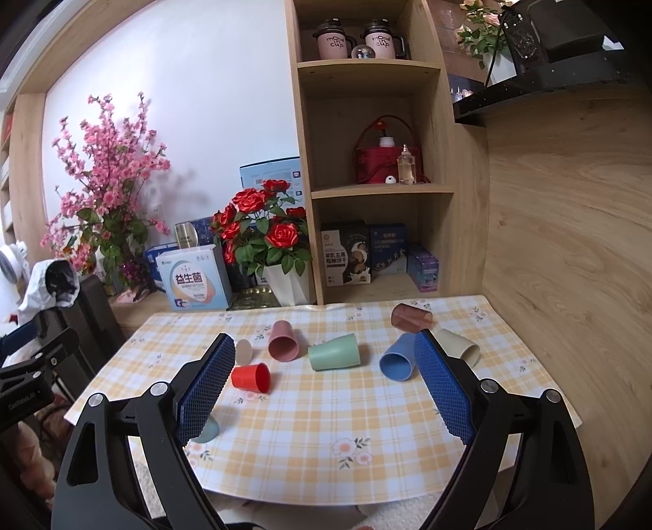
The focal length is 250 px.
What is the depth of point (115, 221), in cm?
87.4
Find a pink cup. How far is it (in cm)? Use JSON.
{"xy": [284, 346], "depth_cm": 59.6}
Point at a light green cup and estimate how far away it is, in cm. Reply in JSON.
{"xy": [340, 352], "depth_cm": 50.5}
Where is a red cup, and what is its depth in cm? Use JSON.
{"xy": [254, 378], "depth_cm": 44.7}
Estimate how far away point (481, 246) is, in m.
0.675
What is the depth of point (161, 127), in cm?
89.2
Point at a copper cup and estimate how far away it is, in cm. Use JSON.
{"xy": [410, 319], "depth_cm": 59.1}
